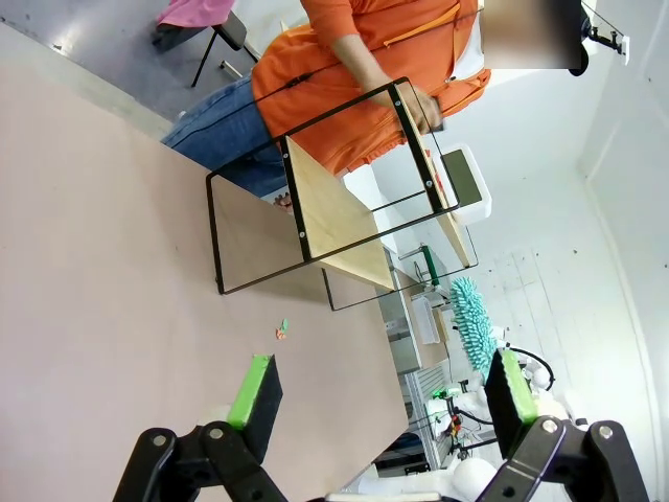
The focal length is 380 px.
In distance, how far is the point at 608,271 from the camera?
11.153 feet

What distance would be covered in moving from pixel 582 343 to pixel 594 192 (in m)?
1.734

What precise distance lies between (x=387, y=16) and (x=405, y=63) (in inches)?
4.52

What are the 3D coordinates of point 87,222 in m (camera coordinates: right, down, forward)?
(-0.304, -0.057, 0.377)

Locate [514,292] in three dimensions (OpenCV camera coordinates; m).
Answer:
(1.887, 0.239, 3.832)

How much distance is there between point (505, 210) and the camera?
4.075 m

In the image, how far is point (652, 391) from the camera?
111.75 inches

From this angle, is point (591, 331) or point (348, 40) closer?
point (348, 40)

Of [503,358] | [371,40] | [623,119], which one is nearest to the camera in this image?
[503,358]

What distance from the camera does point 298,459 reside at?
0.594 meters

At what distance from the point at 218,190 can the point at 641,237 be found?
3966mm

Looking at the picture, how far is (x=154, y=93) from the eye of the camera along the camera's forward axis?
6.123 feet

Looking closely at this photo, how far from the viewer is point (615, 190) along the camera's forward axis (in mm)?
3240

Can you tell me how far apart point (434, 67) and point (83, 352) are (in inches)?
33.54

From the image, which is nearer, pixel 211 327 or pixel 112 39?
pixel 211 327

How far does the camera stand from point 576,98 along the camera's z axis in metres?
2.981

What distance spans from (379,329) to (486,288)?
119.65 inches

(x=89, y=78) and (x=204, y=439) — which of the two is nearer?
(x=204, y=439)

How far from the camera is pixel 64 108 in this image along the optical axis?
37.8 cm

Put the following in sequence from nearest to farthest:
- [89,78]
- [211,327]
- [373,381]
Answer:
[211,327], [373,381], [89,78]

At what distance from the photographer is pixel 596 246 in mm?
3520

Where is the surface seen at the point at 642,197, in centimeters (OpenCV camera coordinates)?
(293.5, -71.6, 282.1)

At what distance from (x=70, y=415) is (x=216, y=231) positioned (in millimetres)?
409
